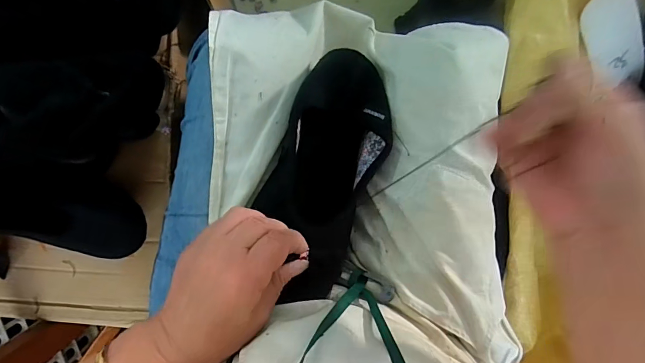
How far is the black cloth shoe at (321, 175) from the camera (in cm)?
36.8
